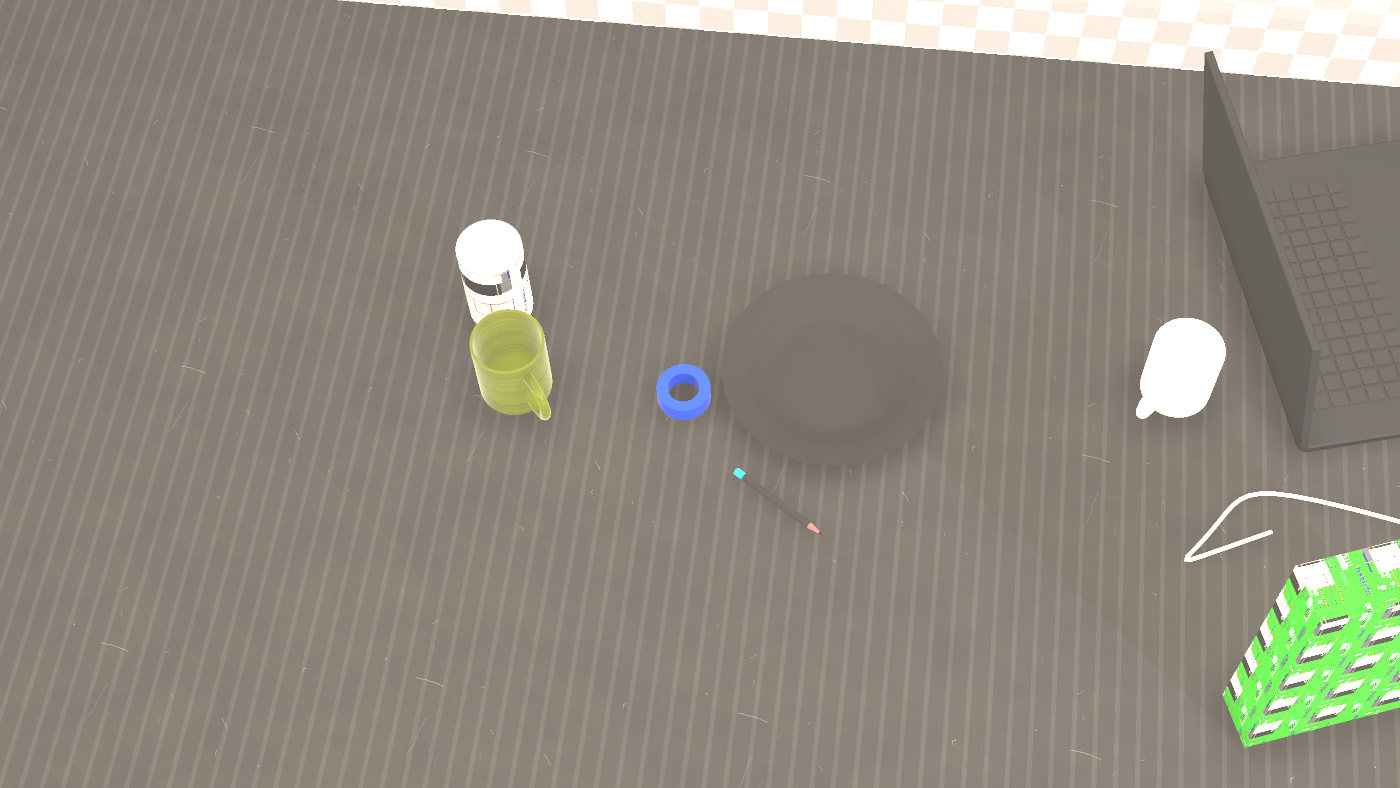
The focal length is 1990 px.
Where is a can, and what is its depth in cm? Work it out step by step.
Location: (493, 269)
Edge pixels: (483, 220), (500, 309)
Size in the image = sqrt((500 - 483)^2 + (309 - 220)^2) = 91 px
Real size ≈ 9.2 cm
Distance = focal length * real size / size in the image = 1990 * 9.2 / 91 = 201.2 cm
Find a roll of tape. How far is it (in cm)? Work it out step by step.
Location: (679, 377)
Edge pixels: (657, 392), (710, 392)
Size in the image = 710 - 657 = 53 px
Real size ≈ 5.3 cm
Distance = focal length * real size / size in the image = 1990 * 5.3 / 53 = 199.0 cm
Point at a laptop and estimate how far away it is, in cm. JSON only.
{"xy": [1331, 268], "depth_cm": 205.5}
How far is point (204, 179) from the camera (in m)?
2.164
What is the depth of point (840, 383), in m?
2.015
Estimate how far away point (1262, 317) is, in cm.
198.4
